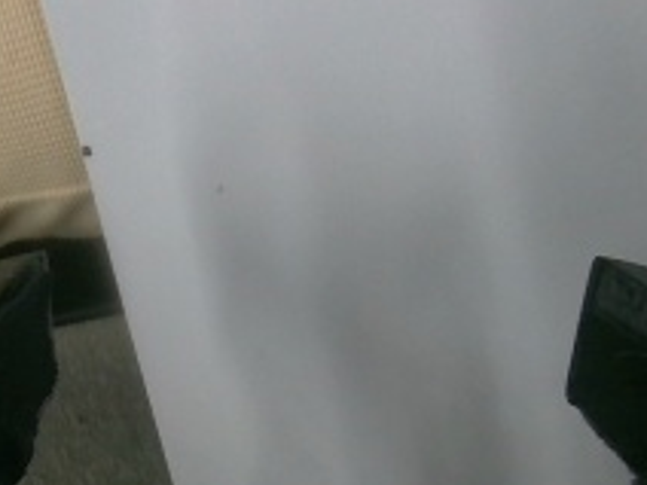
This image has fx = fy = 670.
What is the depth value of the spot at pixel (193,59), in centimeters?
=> 14.2 cm
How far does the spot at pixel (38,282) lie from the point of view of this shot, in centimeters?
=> 8.5 cm
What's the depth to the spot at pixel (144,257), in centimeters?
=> 14.6 cm
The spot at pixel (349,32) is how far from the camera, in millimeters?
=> 139 mm
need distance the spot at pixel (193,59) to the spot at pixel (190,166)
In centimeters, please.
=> 2.3 cm
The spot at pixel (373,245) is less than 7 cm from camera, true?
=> no
